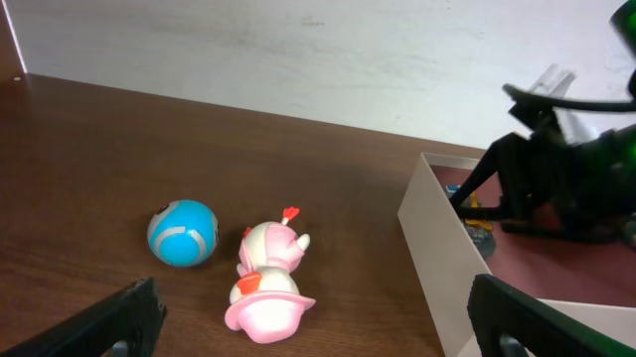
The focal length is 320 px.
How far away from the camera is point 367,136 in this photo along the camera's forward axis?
0.60 m

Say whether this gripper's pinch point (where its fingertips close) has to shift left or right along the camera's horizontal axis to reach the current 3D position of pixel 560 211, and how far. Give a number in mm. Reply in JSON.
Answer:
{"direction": "right", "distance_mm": 165}

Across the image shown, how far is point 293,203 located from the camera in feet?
1.31

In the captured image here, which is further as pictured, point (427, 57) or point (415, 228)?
point (427, 57)

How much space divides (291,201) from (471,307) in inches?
12.54

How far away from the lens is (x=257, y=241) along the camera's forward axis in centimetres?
27.7

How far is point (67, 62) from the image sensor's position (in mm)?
589

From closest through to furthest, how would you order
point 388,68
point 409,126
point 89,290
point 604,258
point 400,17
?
point 89,290
point 604,258
point 400,17
point 388,68
point 409,126

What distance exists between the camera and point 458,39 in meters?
0.54

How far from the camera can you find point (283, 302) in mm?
230

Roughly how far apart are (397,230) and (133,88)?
55.0 centimetres

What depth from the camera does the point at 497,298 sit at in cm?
8.2

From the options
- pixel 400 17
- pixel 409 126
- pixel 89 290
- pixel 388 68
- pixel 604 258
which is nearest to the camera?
pixel 89 290

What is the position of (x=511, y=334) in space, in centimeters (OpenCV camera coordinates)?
(4.6, 3.8, 7.7)

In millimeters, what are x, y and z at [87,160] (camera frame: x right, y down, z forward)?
(-295, -25, 407)

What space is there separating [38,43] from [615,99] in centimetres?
104.7

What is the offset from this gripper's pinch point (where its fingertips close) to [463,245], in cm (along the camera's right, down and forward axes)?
(11.6, 1.9, 16.1)

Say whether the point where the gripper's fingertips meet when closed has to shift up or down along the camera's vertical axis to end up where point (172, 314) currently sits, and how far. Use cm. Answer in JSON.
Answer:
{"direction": "down", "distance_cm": 7.5}

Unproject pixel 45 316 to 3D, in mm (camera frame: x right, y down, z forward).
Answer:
(-207, 104, 241)

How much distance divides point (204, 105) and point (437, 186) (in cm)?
45.9

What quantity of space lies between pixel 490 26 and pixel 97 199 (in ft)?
2.03

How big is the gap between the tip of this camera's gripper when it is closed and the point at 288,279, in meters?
0.16

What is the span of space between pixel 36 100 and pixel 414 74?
2.077 feet

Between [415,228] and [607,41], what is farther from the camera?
[607,41]

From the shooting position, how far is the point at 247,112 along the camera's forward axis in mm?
606

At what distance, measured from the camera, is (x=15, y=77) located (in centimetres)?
57.3

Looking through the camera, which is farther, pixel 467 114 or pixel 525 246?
pixel 467 114
